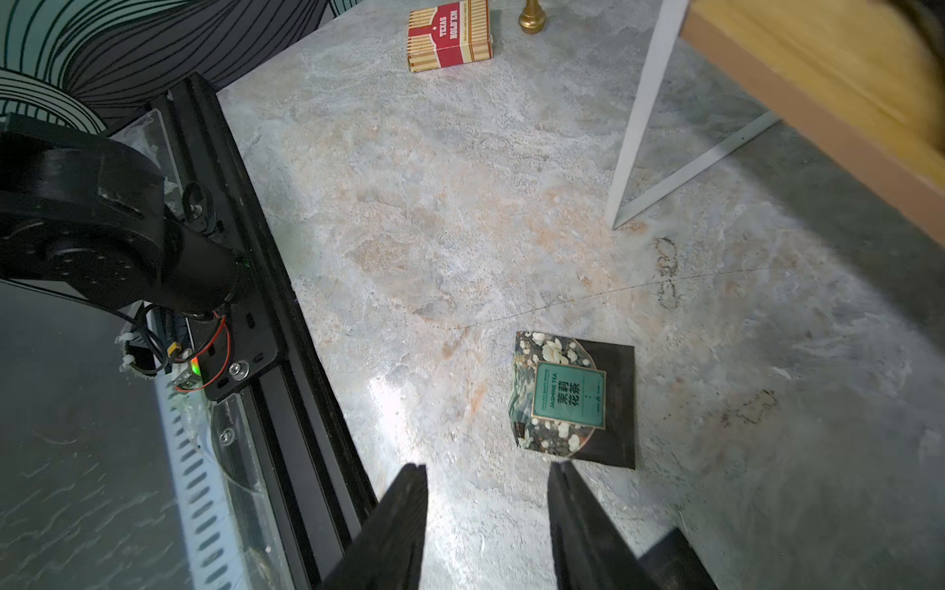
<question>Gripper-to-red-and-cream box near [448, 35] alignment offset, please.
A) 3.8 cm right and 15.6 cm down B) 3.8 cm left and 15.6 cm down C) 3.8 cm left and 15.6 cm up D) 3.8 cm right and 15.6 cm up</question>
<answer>C</answer>
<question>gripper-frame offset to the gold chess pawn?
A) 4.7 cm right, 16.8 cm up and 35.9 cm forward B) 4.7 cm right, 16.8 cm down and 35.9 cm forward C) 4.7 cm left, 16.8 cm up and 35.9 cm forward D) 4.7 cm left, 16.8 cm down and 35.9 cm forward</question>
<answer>A</answer>
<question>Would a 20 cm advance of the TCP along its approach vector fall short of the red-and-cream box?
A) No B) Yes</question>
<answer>B</answer>
